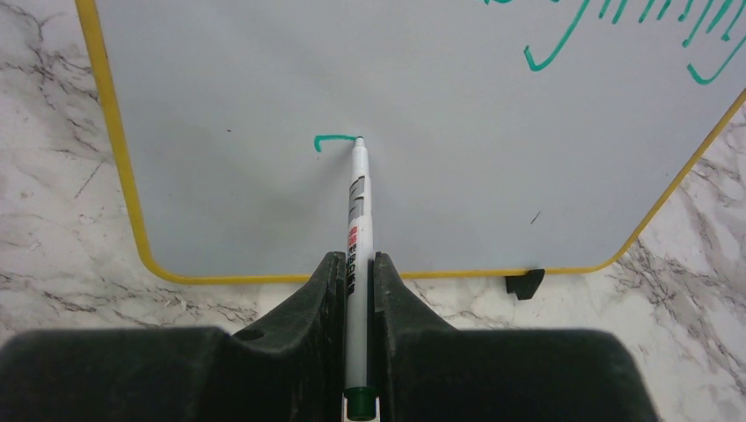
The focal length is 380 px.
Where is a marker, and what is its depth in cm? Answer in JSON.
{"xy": [358, 389], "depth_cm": 10.2}
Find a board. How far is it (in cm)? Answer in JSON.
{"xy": [537, 110], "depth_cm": 20.7}
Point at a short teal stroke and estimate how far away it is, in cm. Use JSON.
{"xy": [319, 138], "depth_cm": 19.5}
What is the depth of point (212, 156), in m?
0.190
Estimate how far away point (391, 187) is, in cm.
22.4
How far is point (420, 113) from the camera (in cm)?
19.6
